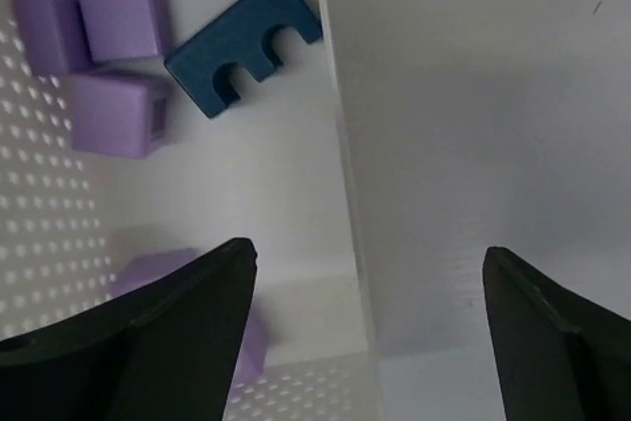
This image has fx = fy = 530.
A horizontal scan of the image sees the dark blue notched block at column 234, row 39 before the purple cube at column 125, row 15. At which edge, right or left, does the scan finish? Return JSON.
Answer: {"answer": "left"}
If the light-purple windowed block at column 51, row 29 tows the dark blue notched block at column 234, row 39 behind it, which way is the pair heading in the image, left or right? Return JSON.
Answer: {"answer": "left"}
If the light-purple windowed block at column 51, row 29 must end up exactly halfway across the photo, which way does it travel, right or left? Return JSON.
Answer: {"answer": "right"}
